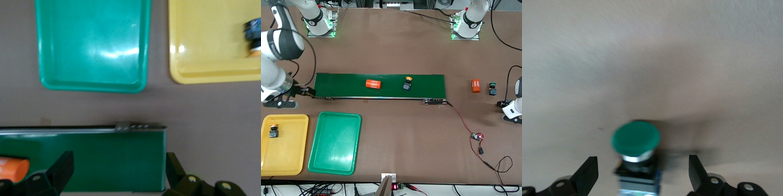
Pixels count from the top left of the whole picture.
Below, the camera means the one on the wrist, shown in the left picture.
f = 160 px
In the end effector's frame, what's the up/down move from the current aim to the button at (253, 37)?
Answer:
Up by 171 mm
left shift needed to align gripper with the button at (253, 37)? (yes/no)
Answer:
No
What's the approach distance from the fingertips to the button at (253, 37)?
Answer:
Approximately 195 mm
